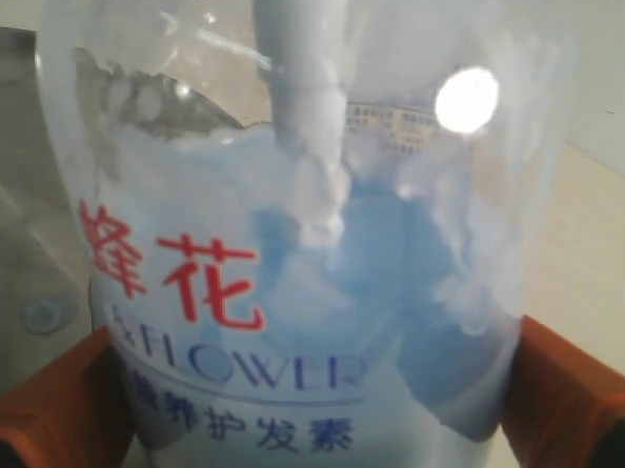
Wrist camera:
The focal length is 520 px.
Q1. what depth is point (x=576, y=81) at
Answer in mm.
A1. Maybe 449 mm.

Q2. Please estimate how far point (x=600, y=94) lies from point (x=59, y=336). Answer in mm.
A2. It comes to 449 mm.

Q3. Tell me which of point (x=549, y=260) and point (x=59, y=336) sits nearer to the lens.
A3. Point (x=59, y=336) is nearer.

